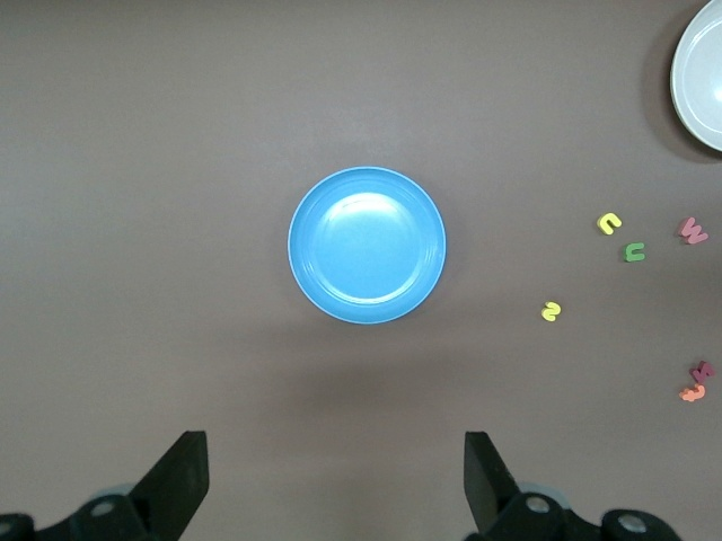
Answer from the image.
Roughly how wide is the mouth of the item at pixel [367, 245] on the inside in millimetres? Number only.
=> 185
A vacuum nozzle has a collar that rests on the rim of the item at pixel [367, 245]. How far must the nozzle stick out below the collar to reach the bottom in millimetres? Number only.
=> 18
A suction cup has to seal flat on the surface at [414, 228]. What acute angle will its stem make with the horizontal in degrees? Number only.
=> 81
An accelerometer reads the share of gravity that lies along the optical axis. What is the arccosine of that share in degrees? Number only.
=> 7
